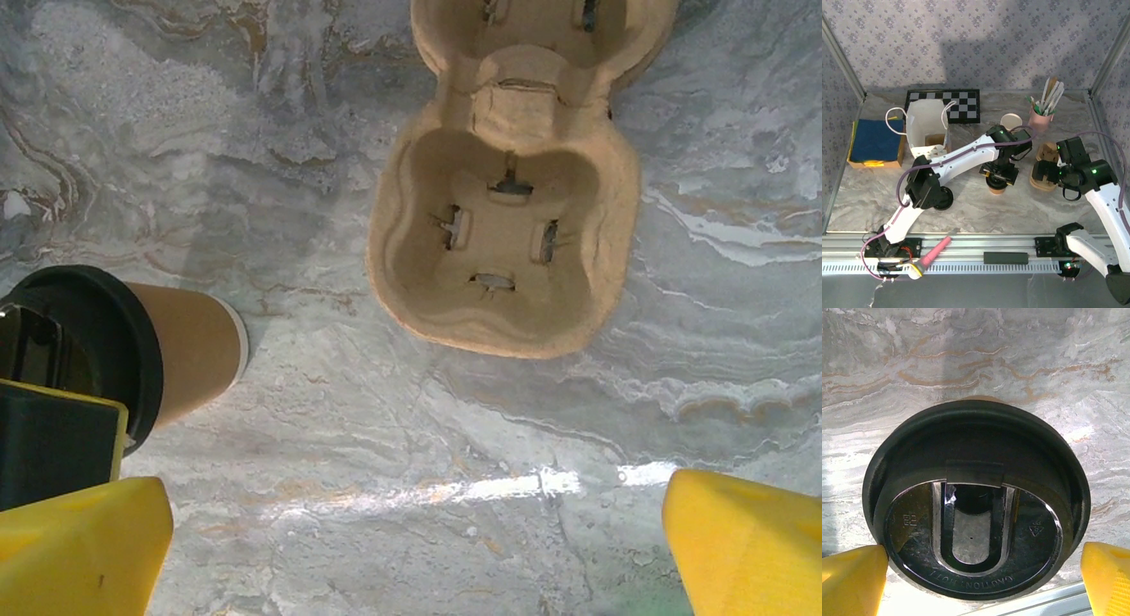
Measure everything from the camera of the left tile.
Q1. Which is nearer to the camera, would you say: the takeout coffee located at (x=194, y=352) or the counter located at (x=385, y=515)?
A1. The takeout coffee is in front.

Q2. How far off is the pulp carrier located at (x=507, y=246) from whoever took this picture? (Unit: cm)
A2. It's 24.3 centimeters away.

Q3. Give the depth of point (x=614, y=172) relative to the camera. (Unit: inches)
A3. Depth: 7.7 inches.

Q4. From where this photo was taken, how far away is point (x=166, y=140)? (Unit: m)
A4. Looks like 0.302 meters.

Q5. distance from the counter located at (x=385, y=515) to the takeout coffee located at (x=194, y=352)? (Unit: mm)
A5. About 139 millimeters, straight-line.

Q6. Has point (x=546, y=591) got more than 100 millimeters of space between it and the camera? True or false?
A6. true

